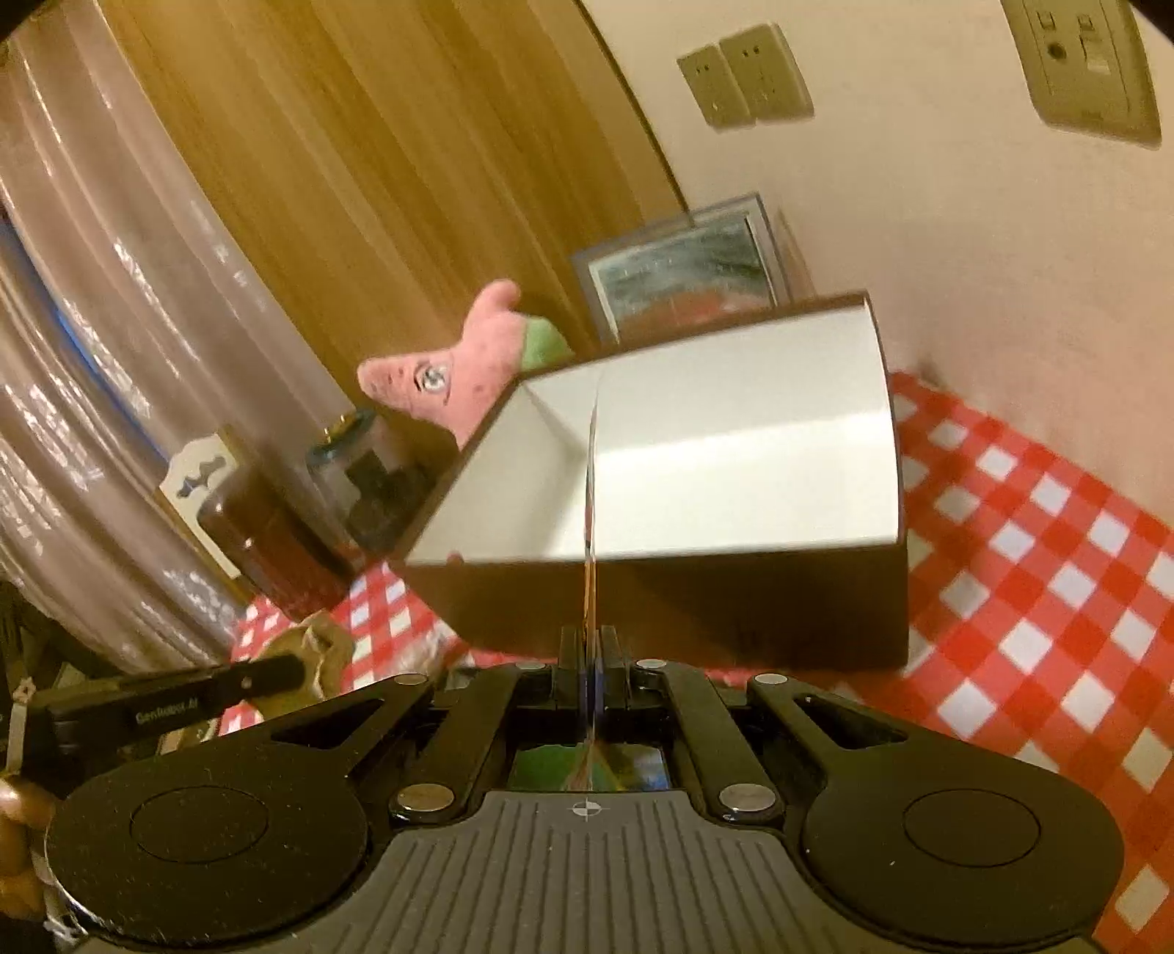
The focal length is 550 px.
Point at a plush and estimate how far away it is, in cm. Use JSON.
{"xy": [450, 389], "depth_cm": 57.2}
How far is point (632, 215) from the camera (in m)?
0.627
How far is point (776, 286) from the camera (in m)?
0.490
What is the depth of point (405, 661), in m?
0.480
